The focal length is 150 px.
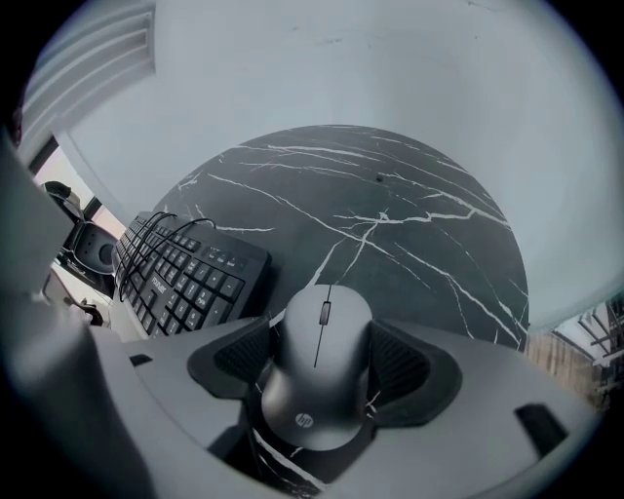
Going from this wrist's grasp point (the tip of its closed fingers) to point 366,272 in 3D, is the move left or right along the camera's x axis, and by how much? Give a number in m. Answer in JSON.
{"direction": "right", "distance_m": 0.057}

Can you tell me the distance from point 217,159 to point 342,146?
40.3 centimetres

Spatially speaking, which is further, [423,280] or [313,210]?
[313,210]

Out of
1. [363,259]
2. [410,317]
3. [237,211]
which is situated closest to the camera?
[410,317]

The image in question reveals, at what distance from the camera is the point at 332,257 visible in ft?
0.49

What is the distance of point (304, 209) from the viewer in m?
0.19

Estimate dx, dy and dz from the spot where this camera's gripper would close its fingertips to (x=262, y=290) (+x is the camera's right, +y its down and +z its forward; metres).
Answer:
(-0.043, -0.011, 0.031)

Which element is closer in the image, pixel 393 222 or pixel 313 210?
pixel 393 222

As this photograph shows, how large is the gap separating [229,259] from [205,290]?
3.6 centimetres

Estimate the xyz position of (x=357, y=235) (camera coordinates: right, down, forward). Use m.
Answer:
(0.048, -0.015, 0.160)

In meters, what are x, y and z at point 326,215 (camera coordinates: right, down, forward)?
(0.015, -0.041, 0.182)

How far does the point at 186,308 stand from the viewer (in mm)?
99

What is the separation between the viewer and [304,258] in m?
0.15

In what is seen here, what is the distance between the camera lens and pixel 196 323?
3.67 inches

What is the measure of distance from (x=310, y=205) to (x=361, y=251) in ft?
0.31

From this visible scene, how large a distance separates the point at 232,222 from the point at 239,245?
0.284 ft

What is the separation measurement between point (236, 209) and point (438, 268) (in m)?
0.28

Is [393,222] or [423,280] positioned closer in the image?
[423,280]

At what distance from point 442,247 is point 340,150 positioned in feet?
0.90

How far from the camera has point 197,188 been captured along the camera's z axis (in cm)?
29.5

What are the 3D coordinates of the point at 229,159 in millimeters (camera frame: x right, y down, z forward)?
(-253, -267, 366)

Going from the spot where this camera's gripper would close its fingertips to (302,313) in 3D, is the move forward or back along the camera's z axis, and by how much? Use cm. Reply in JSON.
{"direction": "back", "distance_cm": 2.2}

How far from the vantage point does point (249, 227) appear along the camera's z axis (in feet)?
0.62

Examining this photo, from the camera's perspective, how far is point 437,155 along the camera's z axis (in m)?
0.25

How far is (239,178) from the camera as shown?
27.4cm

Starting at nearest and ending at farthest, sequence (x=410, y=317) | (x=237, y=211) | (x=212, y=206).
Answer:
(x=410, y=317)
(x=237, y=211)
(x=212, y=206)

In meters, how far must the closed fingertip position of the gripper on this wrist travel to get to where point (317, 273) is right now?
0.05
